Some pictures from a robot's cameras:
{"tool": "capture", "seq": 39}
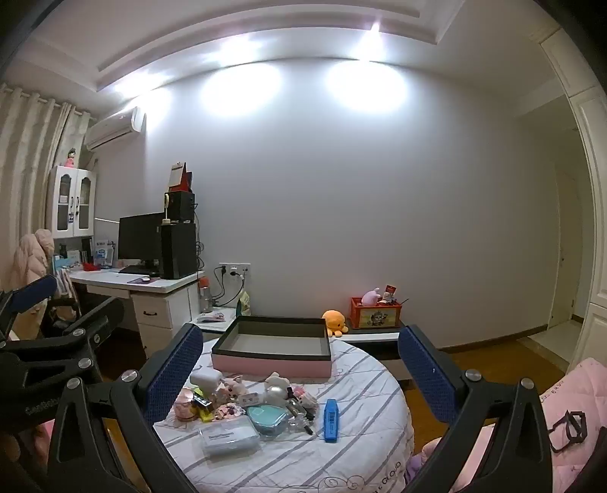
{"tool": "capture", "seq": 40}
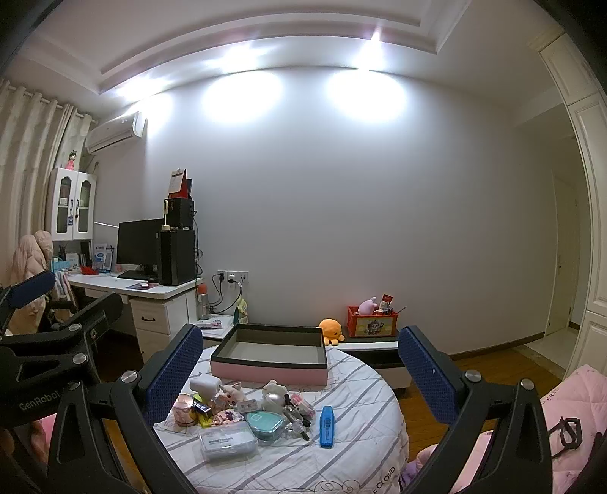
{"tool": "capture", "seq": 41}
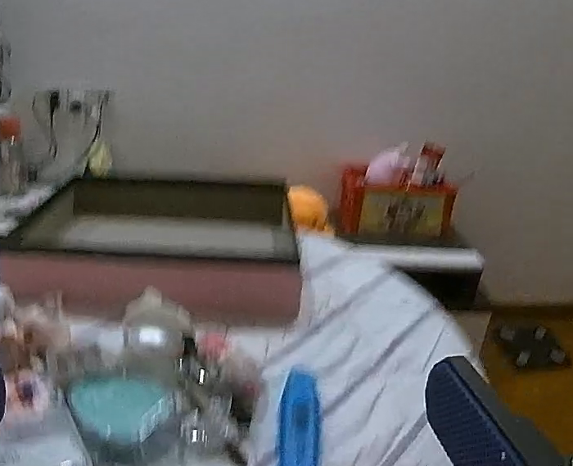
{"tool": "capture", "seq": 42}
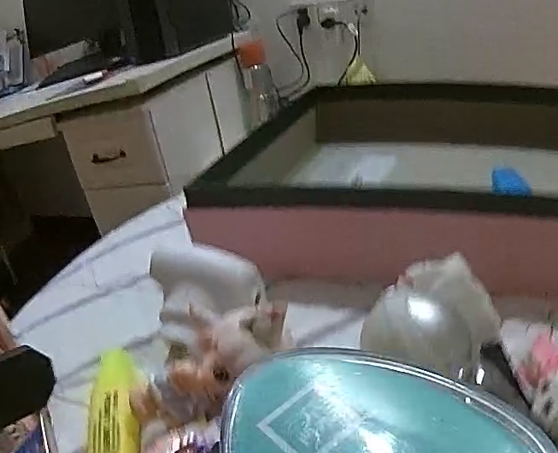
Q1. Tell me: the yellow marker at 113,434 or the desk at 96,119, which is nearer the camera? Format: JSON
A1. {"answer": "yellow marker"}

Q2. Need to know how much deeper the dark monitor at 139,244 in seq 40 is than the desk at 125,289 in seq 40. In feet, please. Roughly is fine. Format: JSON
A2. {"answer_ft": 1}

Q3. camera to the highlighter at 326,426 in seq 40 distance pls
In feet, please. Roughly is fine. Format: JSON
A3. {"answer_ft": 1}

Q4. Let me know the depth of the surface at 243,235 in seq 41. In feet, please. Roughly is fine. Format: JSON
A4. {"answer_ft": 2}

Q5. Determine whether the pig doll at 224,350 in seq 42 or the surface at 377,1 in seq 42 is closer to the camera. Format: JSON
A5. {"answer": "pig doll at 224,350 in seq 42"}

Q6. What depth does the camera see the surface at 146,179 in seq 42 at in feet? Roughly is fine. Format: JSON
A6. {"answer_ft": 4}

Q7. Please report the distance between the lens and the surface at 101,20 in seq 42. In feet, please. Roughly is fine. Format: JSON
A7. {"answer_ft": 5}

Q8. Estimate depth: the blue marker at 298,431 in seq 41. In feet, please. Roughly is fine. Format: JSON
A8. {"answer_ft": 1}

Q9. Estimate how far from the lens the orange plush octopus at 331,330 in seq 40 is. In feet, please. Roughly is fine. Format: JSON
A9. {"answer_ft": 5}

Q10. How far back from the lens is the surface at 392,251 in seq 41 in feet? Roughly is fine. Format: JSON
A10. {"answer_ft": 5}

